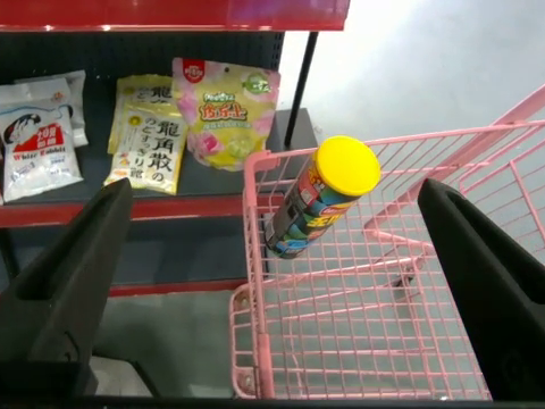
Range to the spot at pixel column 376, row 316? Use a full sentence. In camera coordinates, the spot at pixel column 376, row 316 has a depth of 110.6 centimeters.
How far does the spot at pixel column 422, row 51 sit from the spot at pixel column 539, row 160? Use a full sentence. A straight line from the spot at pixel column 539, row 160 to the spot at pixel column 422, row 51 would be 66.9 centimeters long.
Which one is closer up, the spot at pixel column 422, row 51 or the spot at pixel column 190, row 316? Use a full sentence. Depth-wise, of the spot at pixel column 422, row 51 and the spot at pixel column 190, row 316, the nearer is the spot at pixel column 190, row 316.
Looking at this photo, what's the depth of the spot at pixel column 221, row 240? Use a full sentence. The spot at pixel column 221, row 240 is at a depth of 104.5 centimeters.
